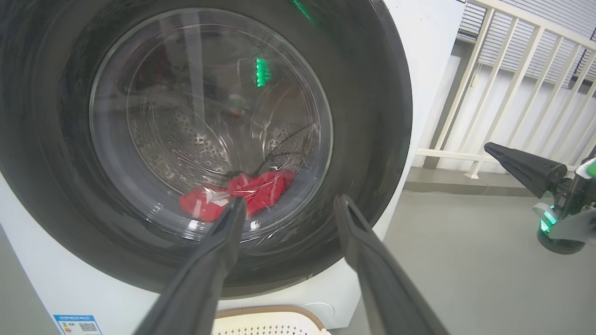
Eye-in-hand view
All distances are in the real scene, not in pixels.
[request] Please determine how far apart the spot at (460,114) and the spot at (542,54) are. Roughly is fine. Reply in plain English.
[reply] Straight-line distance, the spot at (460,114) to the spot at (542,54): 20 in.
[request] Locate the white railing and estimate the distance from the camera (inches).
[reply] (512,70), 49 in
[request] How far does the camera sit from the spot at (257,36)? Roughly is fine. Use a full sentence.
[reply] Seen from the camera, the spot at (257,36) lies at a depth of 10 in.
